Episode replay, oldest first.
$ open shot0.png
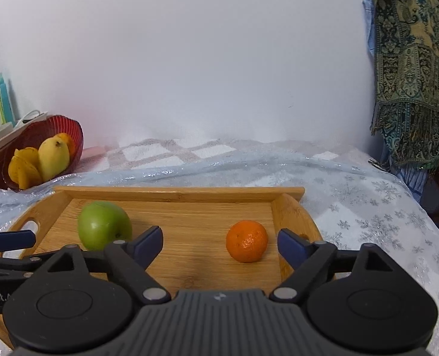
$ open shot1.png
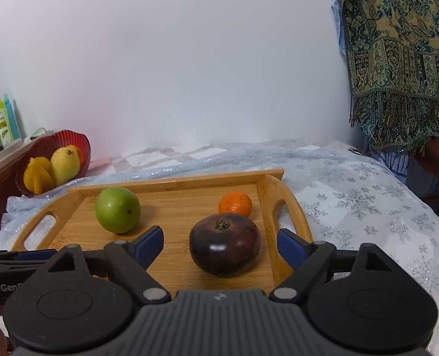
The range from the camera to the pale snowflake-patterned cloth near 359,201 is 28.0 centimeters.
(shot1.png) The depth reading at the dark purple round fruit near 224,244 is 17.8 centimeters.
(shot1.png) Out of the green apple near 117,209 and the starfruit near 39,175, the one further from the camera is the starfruit.
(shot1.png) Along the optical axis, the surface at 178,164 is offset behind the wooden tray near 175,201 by 13.4 centimeters.
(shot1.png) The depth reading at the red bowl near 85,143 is 47.9 centimeters.
